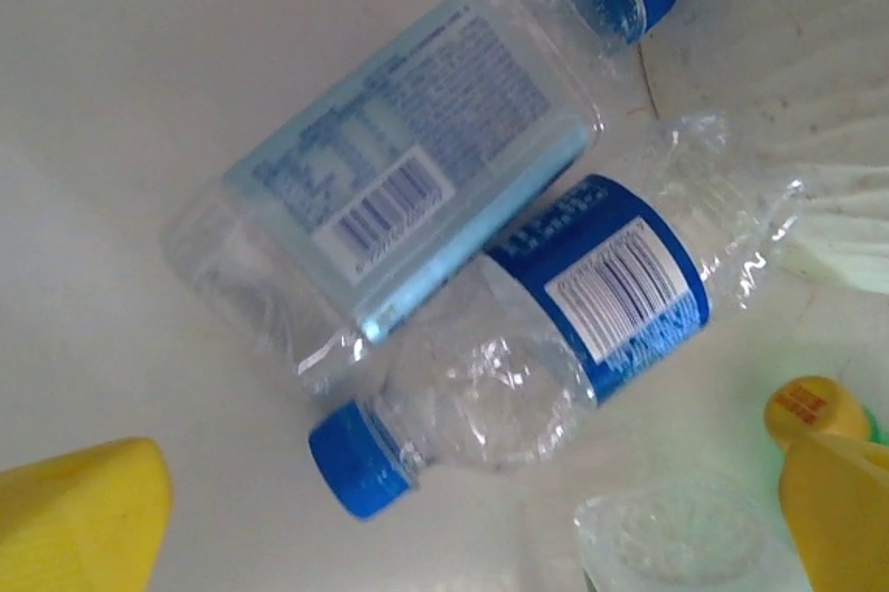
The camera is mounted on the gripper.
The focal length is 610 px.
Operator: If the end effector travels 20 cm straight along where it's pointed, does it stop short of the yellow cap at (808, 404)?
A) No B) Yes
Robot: A) No
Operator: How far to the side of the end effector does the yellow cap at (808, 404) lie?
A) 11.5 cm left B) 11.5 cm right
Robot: B) 11.5 cm right
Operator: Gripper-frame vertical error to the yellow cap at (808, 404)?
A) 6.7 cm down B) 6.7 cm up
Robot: A) 6.7 cm down
